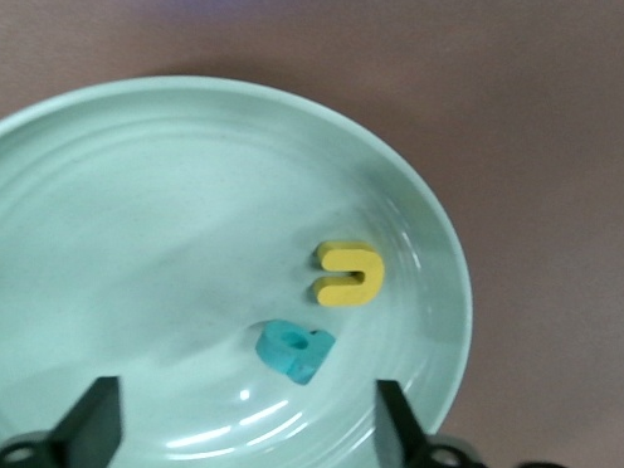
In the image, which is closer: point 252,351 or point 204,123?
point 204,123

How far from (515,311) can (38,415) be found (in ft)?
0.652

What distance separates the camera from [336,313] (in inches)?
7.57

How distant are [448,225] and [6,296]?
14.9 centimetres

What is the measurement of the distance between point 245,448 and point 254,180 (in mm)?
120

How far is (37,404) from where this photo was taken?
0.582 feet

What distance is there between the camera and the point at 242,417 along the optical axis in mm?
203

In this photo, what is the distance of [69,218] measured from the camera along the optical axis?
15.3cm

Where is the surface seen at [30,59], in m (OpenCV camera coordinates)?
(-0.083, -0.052, 0.137)

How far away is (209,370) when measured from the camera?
191 millimetres

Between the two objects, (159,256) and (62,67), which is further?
(159,256)

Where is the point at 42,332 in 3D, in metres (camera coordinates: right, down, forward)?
(-0.096, 0.035, 0.167)

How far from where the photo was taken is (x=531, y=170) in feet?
0.624

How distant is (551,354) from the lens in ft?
0.765

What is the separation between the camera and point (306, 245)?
178mm

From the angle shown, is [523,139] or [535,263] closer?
[523,139]

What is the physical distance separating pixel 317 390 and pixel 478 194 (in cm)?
10.3
